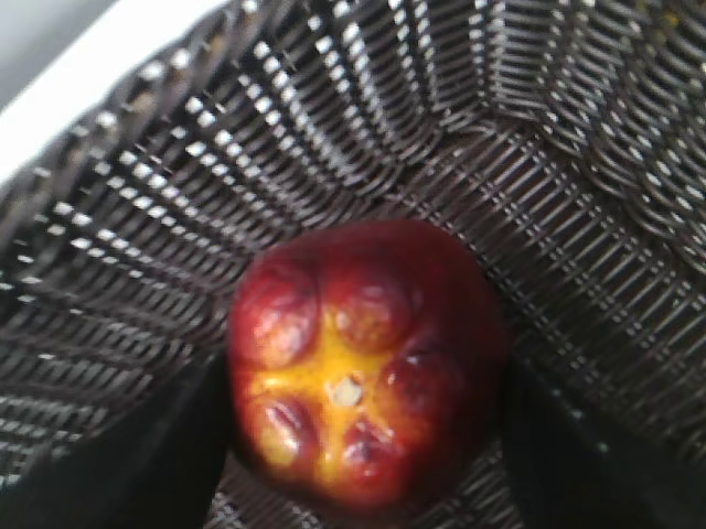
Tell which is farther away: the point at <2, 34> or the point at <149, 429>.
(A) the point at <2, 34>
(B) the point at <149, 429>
(A)
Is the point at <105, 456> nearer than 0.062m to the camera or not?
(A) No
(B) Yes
(A)
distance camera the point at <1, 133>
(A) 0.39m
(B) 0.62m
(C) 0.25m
(C)
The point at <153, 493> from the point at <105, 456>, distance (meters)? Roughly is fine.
0.01m
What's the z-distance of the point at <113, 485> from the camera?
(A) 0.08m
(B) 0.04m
(A)
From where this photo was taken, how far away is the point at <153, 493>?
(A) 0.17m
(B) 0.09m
(B)
